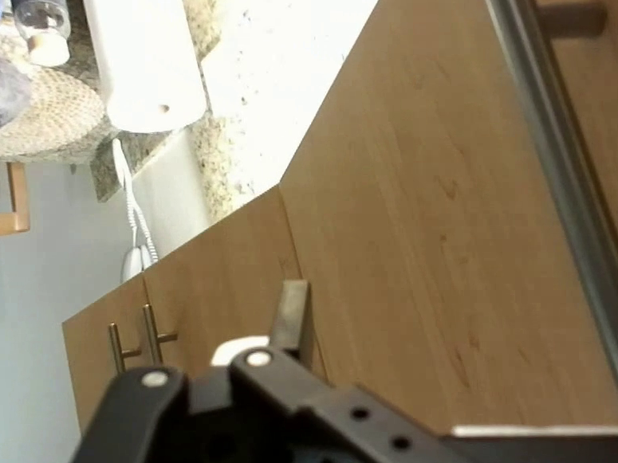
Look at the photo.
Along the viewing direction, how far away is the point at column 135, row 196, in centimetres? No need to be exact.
The depth is 143 cm.

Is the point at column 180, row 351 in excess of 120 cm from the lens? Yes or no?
No.

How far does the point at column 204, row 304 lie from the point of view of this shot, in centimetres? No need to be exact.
About 62 cm.

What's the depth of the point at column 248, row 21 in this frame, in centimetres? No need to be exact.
Its depth is about 102 cm.

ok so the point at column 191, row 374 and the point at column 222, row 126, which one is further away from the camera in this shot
That's the point at column 222, row 126.

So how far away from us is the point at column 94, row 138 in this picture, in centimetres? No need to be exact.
Approximately 143 cm.

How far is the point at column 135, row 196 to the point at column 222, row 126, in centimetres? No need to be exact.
roughly 42 cm

